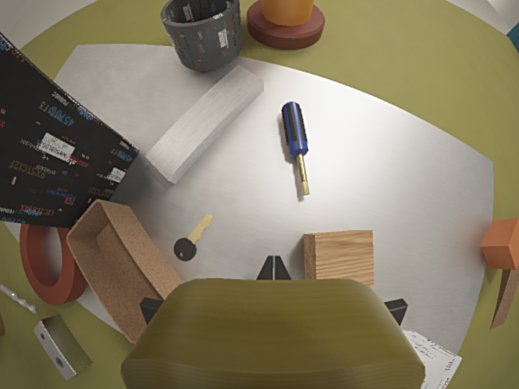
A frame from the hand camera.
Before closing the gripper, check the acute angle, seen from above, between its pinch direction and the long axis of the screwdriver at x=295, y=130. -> 82 deg
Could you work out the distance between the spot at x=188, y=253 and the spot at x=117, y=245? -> 7 centimeters
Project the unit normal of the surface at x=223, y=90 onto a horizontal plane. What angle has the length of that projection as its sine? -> 0 deg
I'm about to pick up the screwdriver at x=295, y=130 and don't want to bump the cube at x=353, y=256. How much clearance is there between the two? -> 3 centimeters
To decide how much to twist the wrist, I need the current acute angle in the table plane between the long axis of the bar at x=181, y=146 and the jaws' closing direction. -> 51 deg
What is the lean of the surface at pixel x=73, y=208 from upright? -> 0 deg
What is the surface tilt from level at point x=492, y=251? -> 90 deg
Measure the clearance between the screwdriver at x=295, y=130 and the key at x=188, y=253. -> 7 centimeters
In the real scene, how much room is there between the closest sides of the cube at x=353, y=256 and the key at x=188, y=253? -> 7 centimeters
